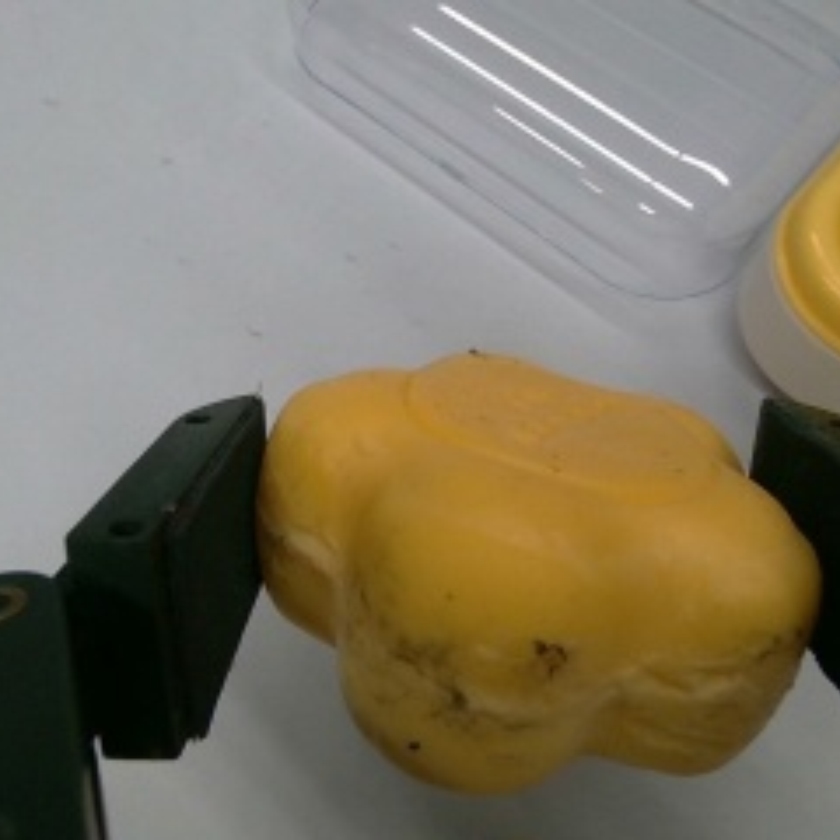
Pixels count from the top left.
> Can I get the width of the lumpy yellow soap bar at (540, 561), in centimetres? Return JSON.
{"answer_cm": 5.8}
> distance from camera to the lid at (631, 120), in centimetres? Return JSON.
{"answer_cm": 18.7}
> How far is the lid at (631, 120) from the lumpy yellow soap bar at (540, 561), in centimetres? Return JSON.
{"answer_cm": 15.2}
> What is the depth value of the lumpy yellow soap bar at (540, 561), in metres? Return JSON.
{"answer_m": 0.068}
